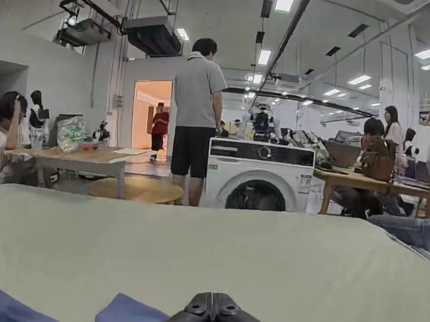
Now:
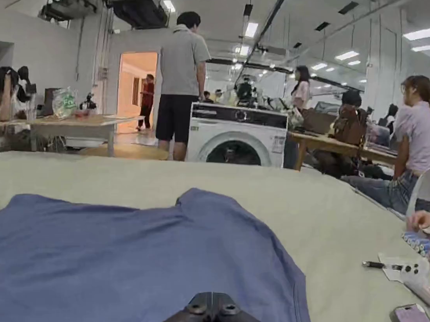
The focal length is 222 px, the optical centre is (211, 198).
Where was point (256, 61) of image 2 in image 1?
[269, 89]
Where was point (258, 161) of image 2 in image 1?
[283, 203]
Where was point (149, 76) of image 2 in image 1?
[161, 103]
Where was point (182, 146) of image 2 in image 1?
[198, 182]
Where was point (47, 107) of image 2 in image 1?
[53, 138]
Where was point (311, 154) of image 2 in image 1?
[334, 189]
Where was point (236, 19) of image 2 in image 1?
[248, 47]
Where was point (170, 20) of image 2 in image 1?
[184, 48]
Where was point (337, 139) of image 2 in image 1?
[365, 174]
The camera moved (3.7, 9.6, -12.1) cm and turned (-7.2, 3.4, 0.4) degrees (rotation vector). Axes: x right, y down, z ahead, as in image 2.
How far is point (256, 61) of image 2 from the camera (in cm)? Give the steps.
In image 1: (269, 89)
Lens distortion: too large to triangulate
Estimated depth ≈ 681.5 cm
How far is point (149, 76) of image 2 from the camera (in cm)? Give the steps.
In image 1: (161, 103)
Lens distortion: too large to triangulate
Estimated depth ≈ 555.0 cm
